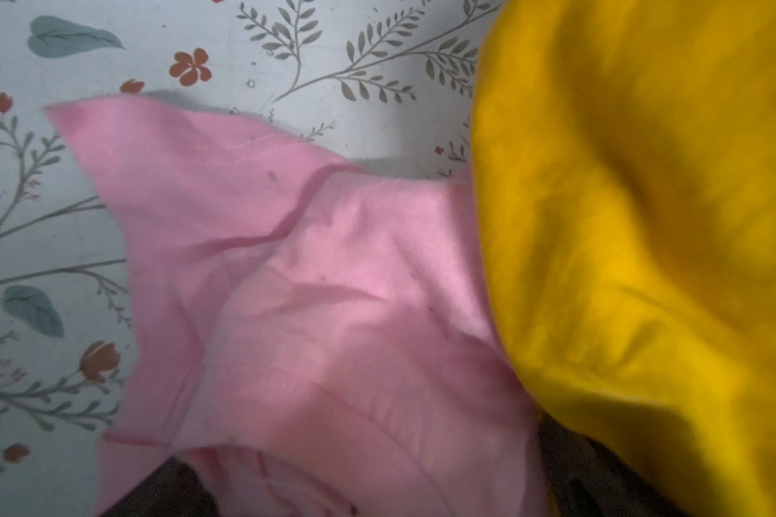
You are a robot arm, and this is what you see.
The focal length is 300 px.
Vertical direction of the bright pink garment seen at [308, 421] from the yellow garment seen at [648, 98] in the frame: down
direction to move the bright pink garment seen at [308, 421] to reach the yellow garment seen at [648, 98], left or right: right
